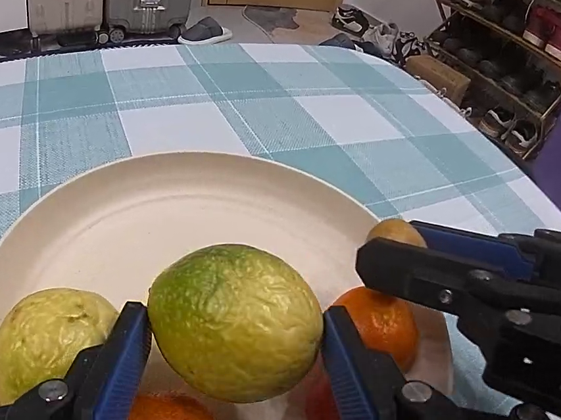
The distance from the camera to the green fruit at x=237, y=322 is 9.8 centimetres.
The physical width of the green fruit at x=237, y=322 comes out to 4.4 centimetres.
